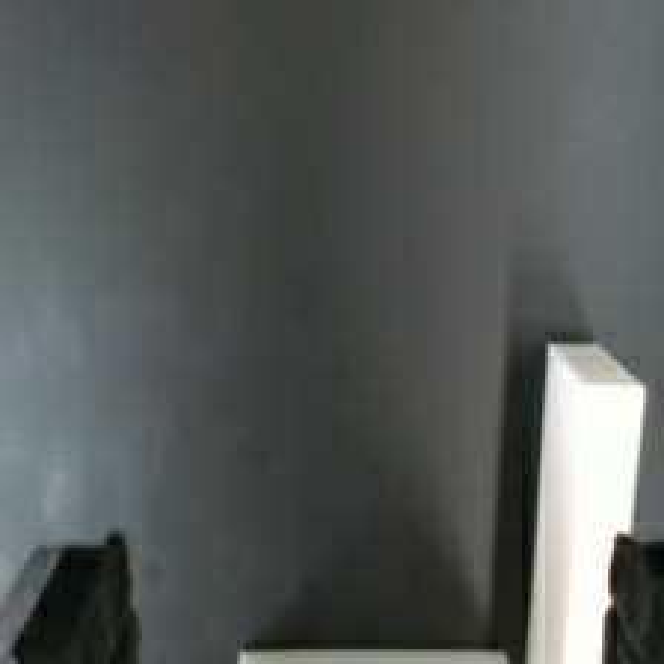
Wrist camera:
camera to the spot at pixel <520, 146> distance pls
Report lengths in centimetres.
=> 18.2 cm
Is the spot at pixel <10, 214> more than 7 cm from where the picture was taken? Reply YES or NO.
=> YES
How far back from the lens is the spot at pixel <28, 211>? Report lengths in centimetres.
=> 17.8 cm
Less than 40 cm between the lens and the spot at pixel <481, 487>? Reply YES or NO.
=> YES
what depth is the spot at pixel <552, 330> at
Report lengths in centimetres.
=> 19.3 cm
